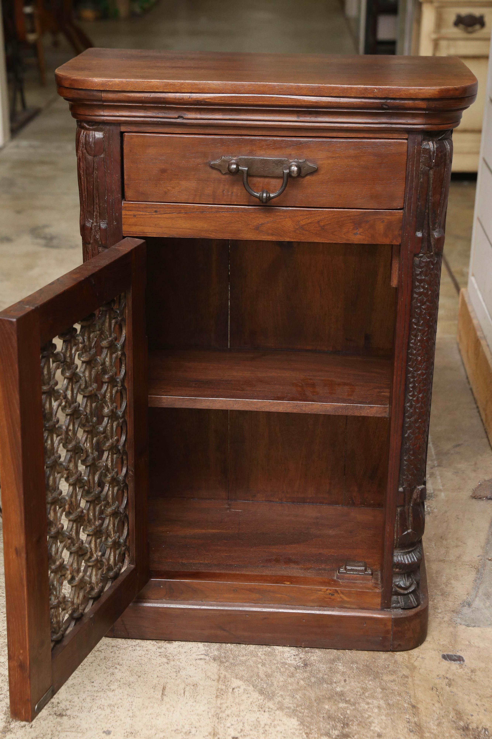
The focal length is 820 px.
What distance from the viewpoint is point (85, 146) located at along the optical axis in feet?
4.57

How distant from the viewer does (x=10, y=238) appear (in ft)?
13.2

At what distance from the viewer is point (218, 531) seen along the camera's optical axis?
1.82 meters

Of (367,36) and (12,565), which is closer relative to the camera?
(12,565)

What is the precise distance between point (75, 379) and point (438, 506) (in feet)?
3.89

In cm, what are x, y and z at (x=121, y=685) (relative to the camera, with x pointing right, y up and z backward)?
(-23, -59, -153)

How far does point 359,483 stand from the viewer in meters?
1.94

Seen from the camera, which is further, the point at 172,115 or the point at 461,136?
the point at 461,136

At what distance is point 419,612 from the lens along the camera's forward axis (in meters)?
1.62

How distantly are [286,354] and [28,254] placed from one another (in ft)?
7.66

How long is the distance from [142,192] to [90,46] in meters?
7.51

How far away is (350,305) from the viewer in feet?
5.92

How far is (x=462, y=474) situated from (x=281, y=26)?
10.0m

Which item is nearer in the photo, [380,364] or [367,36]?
[380,364]

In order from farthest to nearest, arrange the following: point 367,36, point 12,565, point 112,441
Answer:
point 367,36 > point 112,441 > point 12,565

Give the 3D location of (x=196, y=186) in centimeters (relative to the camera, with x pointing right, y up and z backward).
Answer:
(-8, 31, -140)

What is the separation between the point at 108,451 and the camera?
1432mm

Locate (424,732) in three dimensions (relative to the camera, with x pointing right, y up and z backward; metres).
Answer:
(0.31, -0.63, -1.43)

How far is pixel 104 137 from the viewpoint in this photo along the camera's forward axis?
138 centimetres

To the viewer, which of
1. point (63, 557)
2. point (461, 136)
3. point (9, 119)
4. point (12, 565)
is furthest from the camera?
point (9, 119)

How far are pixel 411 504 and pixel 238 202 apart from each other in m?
0.65

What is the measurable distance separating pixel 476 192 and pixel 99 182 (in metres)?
2.12

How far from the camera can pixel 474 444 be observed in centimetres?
242
